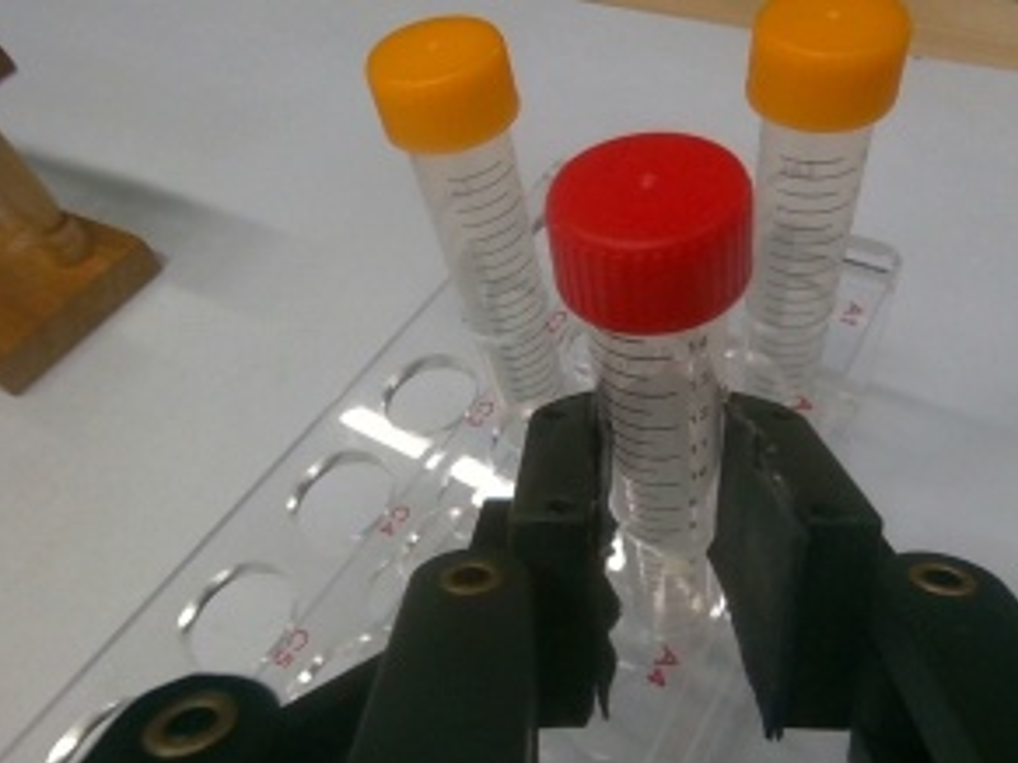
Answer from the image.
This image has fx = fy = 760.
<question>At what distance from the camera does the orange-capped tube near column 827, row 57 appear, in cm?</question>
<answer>9.7</answer>
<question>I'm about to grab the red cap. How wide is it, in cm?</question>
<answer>1.6</answer>
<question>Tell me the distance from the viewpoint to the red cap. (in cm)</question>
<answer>6.2</answer>
